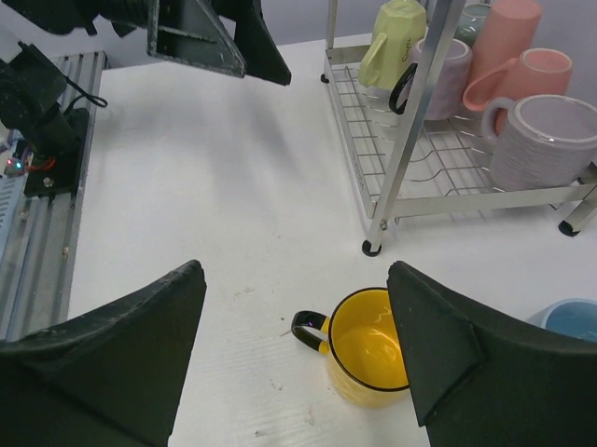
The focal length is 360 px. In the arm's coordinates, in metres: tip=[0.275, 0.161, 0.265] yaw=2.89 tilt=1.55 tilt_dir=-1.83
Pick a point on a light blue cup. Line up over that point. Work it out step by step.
Light blue cup: pixel (569, 317)
Spot straight below the gripper: (301, 404)
Offset right in the picture ≈ 0.244 m
Offset up in the picture ≈ 0.058 m
Picture right, in the arm's axes = (cos(yaw), sin(yaw)) = (cos(2.89), sin(2.89)) = (-0.969, 0.249)
Picture up, in the arm's axes = (-sin(yaw), cos(yaw)) = (-0.249, -0.969)
Move = offset right × picture right + offset up × picture up = 0.244 × (-0.969, 0.249) + 0.058 × (-0.249, -0.969) = (-0.251, 0.005) m
Goal = tip + move = (0.275, 0.161) + (-0.251, 0.005) = (0.024, 0.166) m
Length of the move = √((-0.251)² + 0.005²) = 0.251 m
Lined up to begin with (within 0.02 m)? 0.251 ≥ 0.02, so no
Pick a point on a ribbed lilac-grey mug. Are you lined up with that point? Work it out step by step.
Ribbed lilac-grey mug: pixel (546, 143)
Spot straight below the gripper: (301, 404)
Offset right in the picture ≈ 0.257 m
Offset up in the picture ≈ 0.219 m
Picture right, in the arm's axes = (cos(yaw), sin(yaw)) = (cos(2.89), sin(2.89)) = (-0.969, 0.249)
Picture up, in the arm's axes = (-sin(yaw), cos(yaw)) = (-0.249, -0.969)
Move = offset right × picture right + offset up × picture up = 0.257 × (-0.969, 0.249) + 0.219 × (-0.249, -0.969) = (-0.304, -0.148) m
Goal = tip + move = (0.275, 0.161) + (-0.304, -0.148) = (-0.029, 0.013) m
Length of the move = √((-0.304)² + (-0.148)²) = 0.338 m
Lined up (within 0.02 m)? 0.338 ≥ 0.02, so no
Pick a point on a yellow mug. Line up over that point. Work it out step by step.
Yellow mug: pixel (361, 349)
Spot straight below the gripper: (301, 404)
Offset right in the picture ≈ 0.062 m
Offset up in the picture ≈ 0.052 m
Picture right, in the arm's axes = (cos(yaw), sin(yaw)) = (cos(2.89), sin(2.89)) = (-0.969, 0.249)
Picture up, in the arm's axes = (-sin(yaw), cos(yaw)) = (-0.249, -0.969)
Move = offset right × picture right + offset up × picture up = 0.062 × (-0.969, 0.249) + 0.052 × (-0.249, -0.969) = (-0.073, -0.035) m
Goal = tip + move = (0.275, 0.161) + (-0.073, -0.035) = (0.202, 0.126) m
Length of the move = √((-0.073)² + (-0.035)²) = 0.081 m
Lined up to begin with (within 0.02 m)? 0.081 ≥ 0.02, so no
